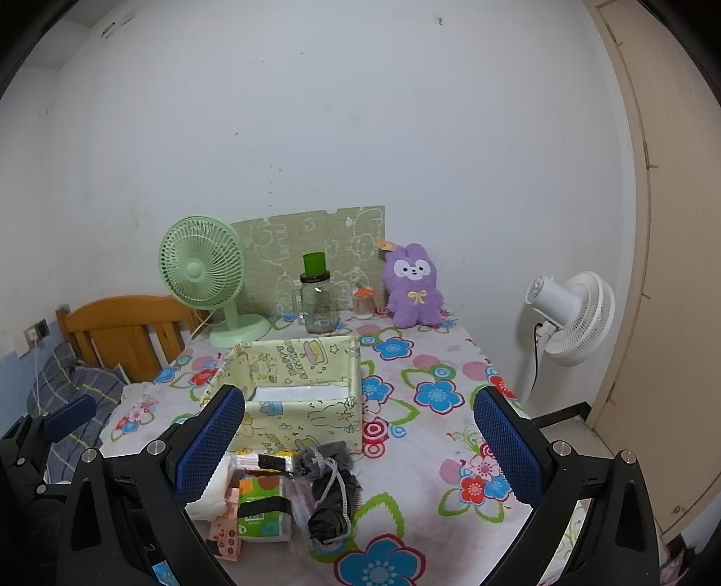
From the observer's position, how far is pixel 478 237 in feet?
2.406

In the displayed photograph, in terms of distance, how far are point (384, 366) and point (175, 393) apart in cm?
42.5

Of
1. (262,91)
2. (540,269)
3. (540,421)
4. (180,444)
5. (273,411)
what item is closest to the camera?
(180,444)

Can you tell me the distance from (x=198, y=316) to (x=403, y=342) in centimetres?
60.6

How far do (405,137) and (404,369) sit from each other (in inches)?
22.99

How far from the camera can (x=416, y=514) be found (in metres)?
0.232

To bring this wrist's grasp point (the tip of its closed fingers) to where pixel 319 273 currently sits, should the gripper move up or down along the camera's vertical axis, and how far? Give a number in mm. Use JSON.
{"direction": "up", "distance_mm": 117}

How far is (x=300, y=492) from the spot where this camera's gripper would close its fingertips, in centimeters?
21.5

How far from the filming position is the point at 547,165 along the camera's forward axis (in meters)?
0.643

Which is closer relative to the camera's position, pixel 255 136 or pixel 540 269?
pixel 255 136

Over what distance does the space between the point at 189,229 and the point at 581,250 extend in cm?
118.4

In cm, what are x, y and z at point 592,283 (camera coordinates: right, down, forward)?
(65.7, -7.1, 57.2)

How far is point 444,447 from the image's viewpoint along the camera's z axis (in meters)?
0.317

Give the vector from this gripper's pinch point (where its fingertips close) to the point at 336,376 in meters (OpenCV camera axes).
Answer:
(-0.037, 0.073, 0.312)

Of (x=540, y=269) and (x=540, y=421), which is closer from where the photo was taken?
(x=540, y=269)

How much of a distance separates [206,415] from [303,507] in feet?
0.757

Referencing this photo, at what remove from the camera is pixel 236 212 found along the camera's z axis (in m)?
0.689

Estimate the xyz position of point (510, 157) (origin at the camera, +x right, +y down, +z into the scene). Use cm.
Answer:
(45.0, -44.8, 64.3)

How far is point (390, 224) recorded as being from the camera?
720 millimetres

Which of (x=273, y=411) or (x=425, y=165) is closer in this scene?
(x=273, y=411)

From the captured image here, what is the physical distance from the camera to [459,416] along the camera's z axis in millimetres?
366

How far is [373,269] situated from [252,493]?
0.633 metres

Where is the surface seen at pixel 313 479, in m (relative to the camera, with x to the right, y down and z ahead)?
(-0.050, 0.190, 0.264)

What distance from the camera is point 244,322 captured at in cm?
71.1

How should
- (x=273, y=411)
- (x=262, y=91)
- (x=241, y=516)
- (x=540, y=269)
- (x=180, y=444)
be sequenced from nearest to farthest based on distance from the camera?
(x=180, y=444) → (x=241, y=516) → (x=273, y=411) → (x=262, y=91) → (x=540, y=269)

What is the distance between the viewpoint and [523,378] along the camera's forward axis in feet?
3.023

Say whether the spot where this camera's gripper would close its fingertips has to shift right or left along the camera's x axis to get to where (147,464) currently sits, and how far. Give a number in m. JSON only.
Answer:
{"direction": "left", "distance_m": 0.060}
